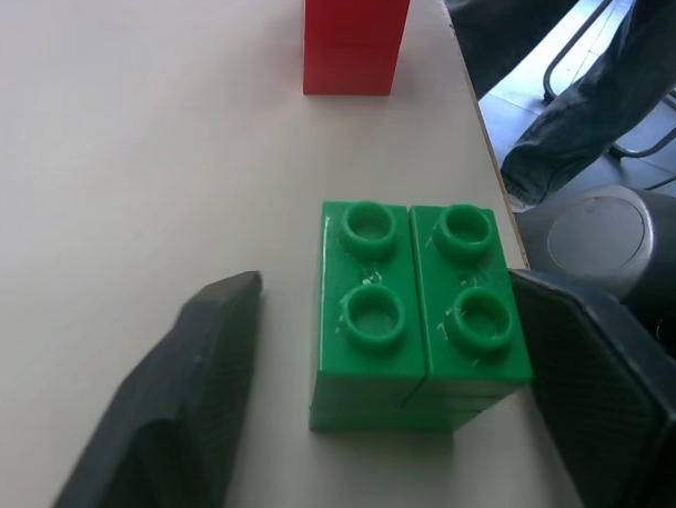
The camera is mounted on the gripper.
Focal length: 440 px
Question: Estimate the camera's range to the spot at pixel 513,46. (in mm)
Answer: I'd say 717 mm.

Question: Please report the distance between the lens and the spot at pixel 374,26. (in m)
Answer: It's roughly 0.126 m from the lens.

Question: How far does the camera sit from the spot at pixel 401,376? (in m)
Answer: Maybe 0.068 m.

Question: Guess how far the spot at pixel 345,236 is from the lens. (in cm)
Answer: I'd say 7.7 cm.

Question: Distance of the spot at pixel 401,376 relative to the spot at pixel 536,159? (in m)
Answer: It's about 0.921 m.

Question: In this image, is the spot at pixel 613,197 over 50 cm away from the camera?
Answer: no

